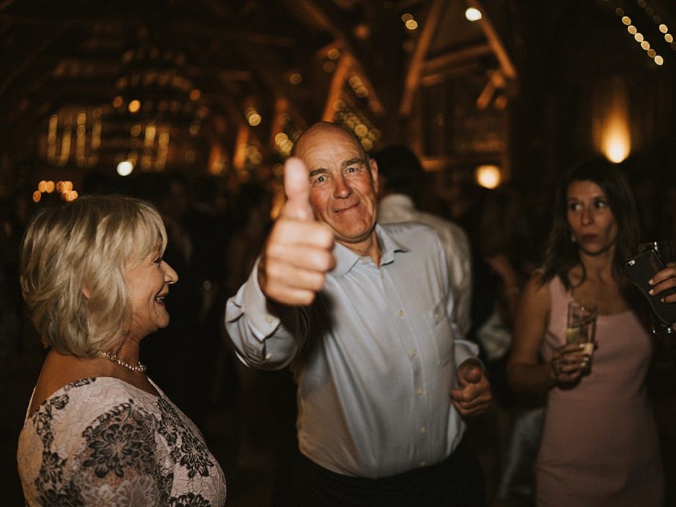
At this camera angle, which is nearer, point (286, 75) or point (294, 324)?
point (294, 324)

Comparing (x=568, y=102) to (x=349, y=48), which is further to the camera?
(x=349, y=48)

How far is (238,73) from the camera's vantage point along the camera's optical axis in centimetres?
2028

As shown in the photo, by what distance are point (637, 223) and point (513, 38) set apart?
860cm

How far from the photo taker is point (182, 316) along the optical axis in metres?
3.85

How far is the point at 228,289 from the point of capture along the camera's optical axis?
5.56 meters

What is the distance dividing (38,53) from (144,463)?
730 inches

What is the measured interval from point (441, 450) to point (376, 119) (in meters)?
12.3

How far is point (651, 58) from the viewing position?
913cm

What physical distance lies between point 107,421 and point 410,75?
12.2 metres

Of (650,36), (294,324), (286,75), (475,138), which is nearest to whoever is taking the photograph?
(294,324)

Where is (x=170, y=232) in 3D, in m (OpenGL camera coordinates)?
(-0.75, 0.09, -3.24)

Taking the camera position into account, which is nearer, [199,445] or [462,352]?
[199,445]

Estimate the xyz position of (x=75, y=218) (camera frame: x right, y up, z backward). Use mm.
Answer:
(-548, 73, -1505)

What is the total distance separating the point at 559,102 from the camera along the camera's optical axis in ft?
33.4

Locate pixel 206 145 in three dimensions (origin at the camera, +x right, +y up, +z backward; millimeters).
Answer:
(-5720, 4721, -31310)

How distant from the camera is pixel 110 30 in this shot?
18.0 metres

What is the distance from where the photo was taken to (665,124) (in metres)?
9.09

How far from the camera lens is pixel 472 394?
203 centimetres

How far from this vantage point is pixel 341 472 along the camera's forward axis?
77.7 inches

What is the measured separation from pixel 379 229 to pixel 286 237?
110cm

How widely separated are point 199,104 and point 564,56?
1674cm

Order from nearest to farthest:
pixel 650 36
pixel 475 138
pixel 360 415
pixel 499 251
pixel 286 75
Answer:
pixel 360 415 → pixel 499 251 → pixel 650 36 → pixel 475 138 → pixel 286 75
